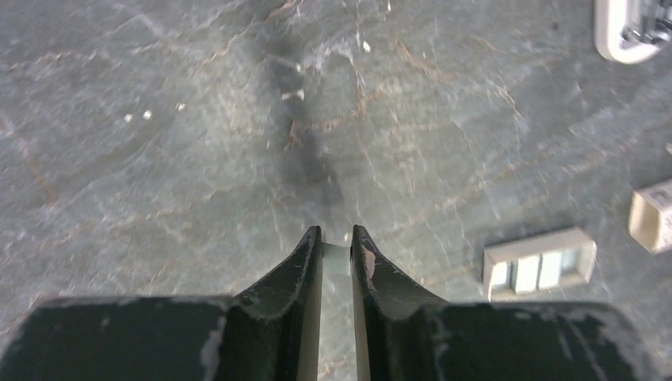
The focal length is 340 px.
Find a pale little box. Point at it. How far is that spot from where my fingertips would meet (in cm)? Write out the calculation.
Where the fingertips would meet: pixel (336, 234), depth ≈ 14.9 cm
Pale little box: pixel (653, 216), depth ≈ 17.7 cm
Forward = object depth − fingertip depth = 17.7 − 14.9 = 2.8 cm
Right of the fingertips ≈ 16.5 cm
Down from the fingertips ≈ -0.6 cm
Straight-line distance = √(forward² + right² + down²) = √(2.8² + 16.5² + (-0.6)²) = 16.7 cm
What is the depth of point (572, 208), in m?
0.18
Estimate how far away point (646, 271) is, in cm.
21.5
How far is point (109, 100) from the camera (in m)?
0.13
